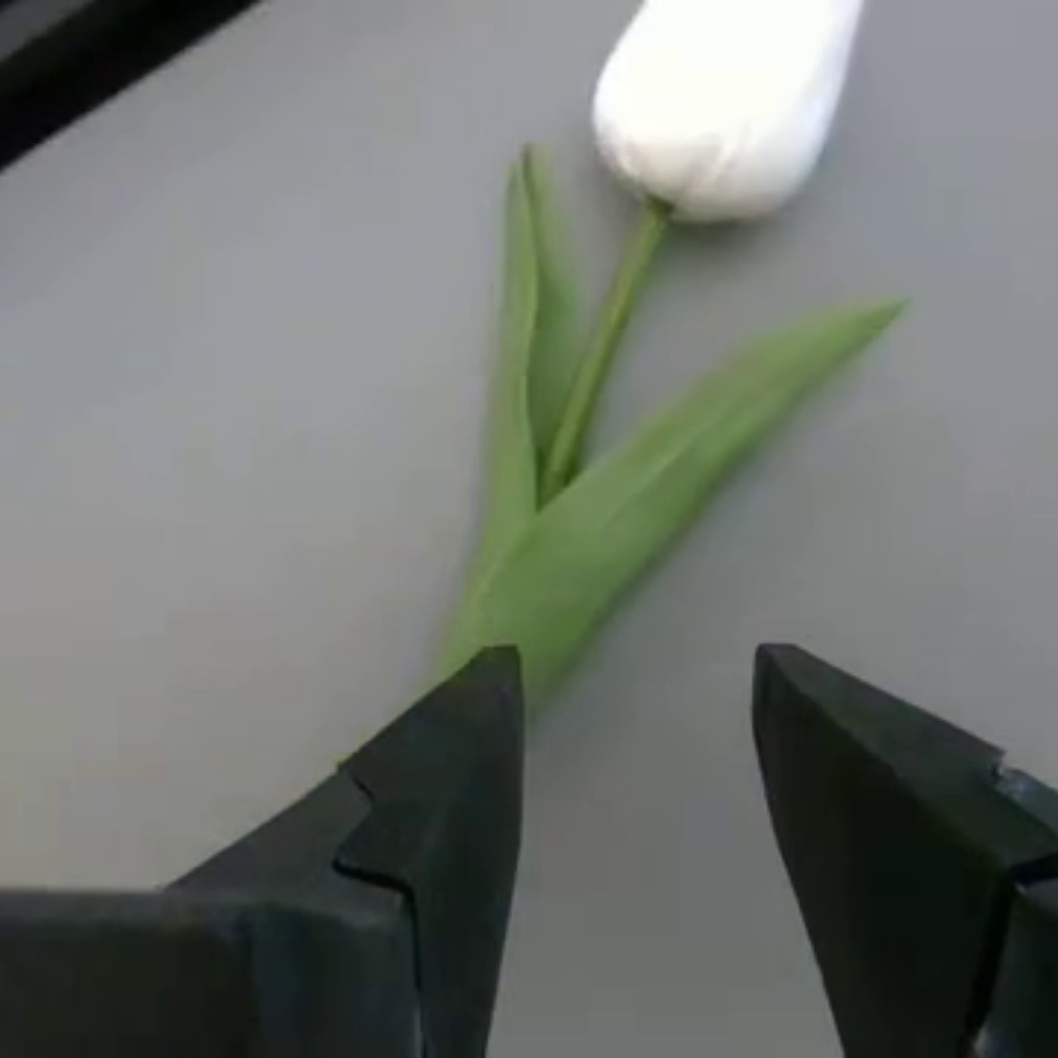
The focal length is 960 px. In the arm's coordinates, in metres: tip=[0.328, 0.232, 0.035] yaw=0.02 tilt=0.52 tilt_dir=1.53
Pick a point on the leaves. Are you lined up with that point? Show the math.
Leaves: pixel (601, 504)
Going straight down, the gripper lands at: (608, 705)
Error right in the picture ≈ -0.002 m
Error up in the picture ≈ 0.028 m
Picture right, in the arm's axes = (cos(yaw), sin(yaw)) = (cos(0.02), sin(0.02)) = (1.000, 0.020)
Picture up, in the arm's axes = (-sin(yaw), cos(yaw)) = (-0.020, 1.000)
Move = error right * picture right + error up * picture up = -0.002 * (1.000, 0.020) + 0.028 * (-0.020, 1.000) = (-0.003, 0.028) m
Goal = tip + move = (0.328, 0.232) + (-0.003, 0.028) = (0.325, 0.260) m
Length of the move = sqrt((-0.003)^2 + 0.028^2) = 0.028 m
Lined up (within 0.02 m)? 0.028 >= 0.02, so no
